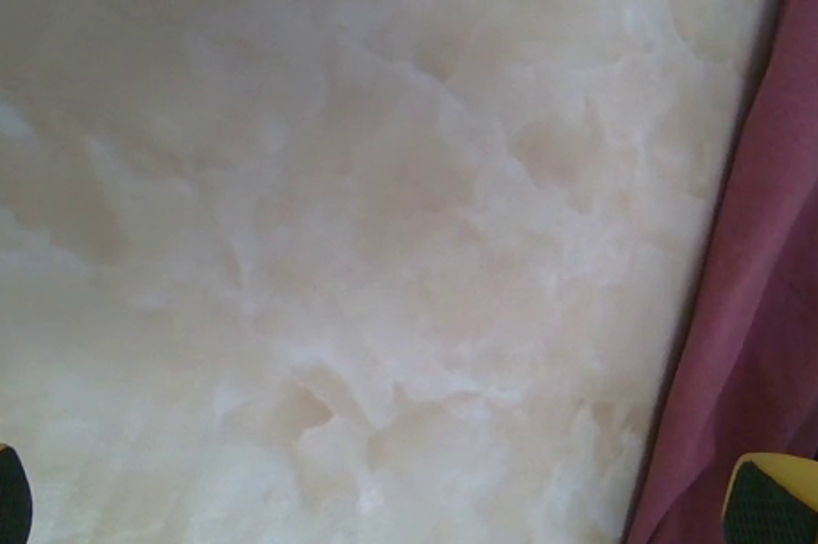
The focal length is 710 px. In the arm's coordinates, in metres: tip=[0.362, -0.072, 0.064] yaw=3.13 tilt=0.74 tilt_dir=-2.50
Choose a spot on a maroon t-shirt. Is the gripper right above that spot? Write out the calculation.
Maroon t-shirt: pixel (811, 240)
Going straight down, the gripper lands at: (221, 399)
Gap right in the image ≈ 0.198 m
Gap up in the image ≈ 0.025 m
Image right, in the arm's axes = (cos(yaw), sin(yaw)) = (cos(3.13), sin(3.13)) = (-1.000, 0.012)
Image up, in the arm's axes = (-sin(yaw), cos(yaw)) = (-0.012, -1.000)
Move = gap right × image right + gap up × image up = 0.198 × (-1.000, 0.012) + 0.025 × (-0.012, -1.000) = (-0.198, -0.023) m
Target = tip + move = (0.362, -0.072) + (-0.198, -0.023) = (0.164, -0.095) m
Length of the move = √((-0.198)² + (-0.023)²) = 0.199 m
Lined up (within 0.02 m)? 0.199 ≥ 0.02, so no
